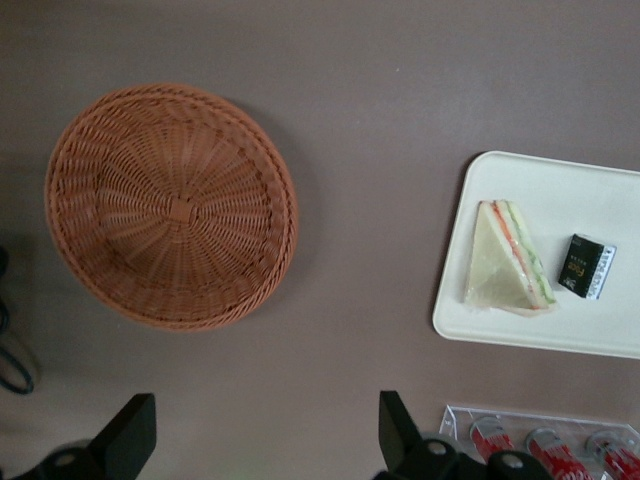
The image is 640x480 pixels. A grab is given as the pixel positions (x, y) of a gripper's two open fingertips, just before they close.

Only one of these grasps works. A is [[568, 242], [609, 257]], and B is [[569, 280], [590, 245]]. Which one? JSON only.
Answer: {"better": "A", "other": "too_narrow"}

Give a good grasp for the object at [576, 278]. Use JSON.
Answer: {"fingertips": [[572, 295], [588, 232]]}

